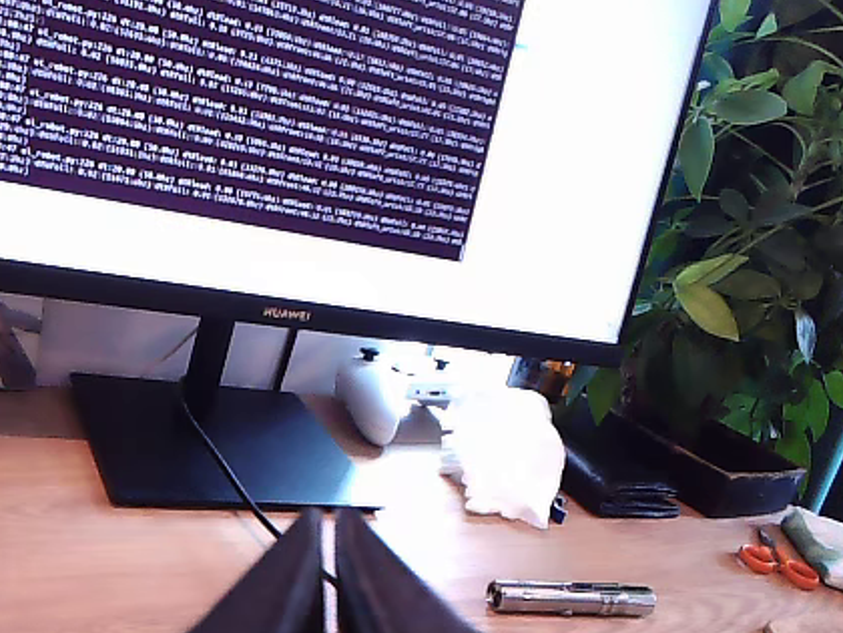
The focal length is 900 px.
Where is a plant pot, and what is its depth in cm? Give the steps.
Position in the image: (721, 471)
Opposite edges: (622, 424), (784, 505)
Size in the image = sqrt((784 - 622)**2 + (505 - 424)**2) = 181 px
True size ~ 15.0 cm
Distance from the camera = focal length * true size / size in the image = 900 * 15.0 / 181 = 74.6 cm
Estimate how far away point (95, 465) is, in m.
0.572
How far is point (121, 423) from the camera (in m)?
0.619
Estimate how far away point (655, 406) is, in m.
0.788
